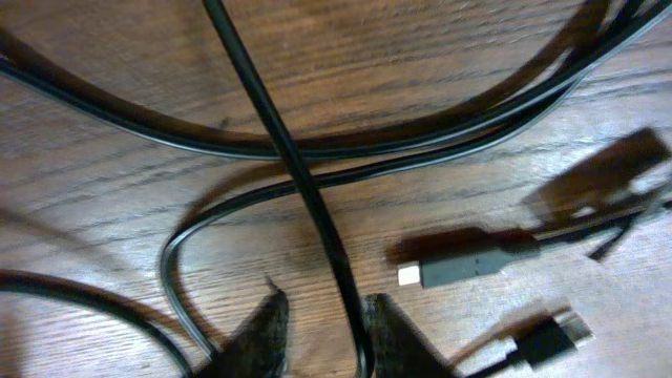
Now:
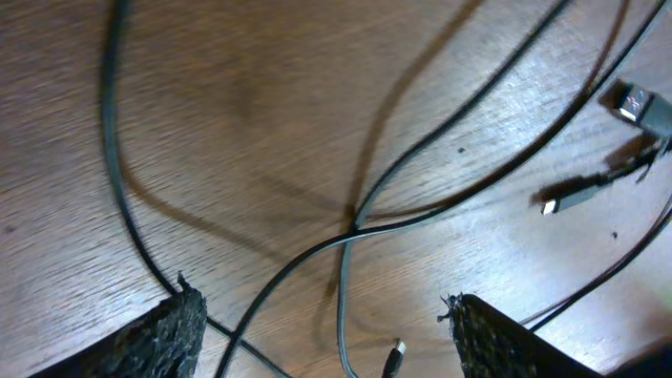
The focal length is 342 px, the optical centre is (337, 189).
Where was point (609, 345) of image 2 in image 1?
out of view
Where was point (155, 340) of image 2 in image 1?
on the gripper
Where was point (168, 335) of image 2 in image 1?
on the gripper
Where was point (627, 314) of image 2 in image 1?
out of view
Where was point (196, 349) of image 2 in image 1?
on the gripper
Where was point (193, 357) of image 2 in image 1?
on the gripper
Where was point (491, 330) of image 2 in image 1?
on the gripper
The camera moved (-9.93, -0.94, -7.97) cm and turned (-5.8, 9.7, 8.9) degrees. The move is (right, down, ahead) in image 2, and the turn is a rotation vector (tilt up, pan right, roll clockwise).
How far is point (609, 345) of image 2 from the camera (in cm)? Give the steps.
Match in image 1: out of view, so can't triangulate
Depth ≈ 32.4 cm
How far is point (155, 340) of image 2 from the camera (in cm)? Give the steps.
Match in image 1: it moves with the camera, so can't triangulate
Depth ≈ 7.0 cm
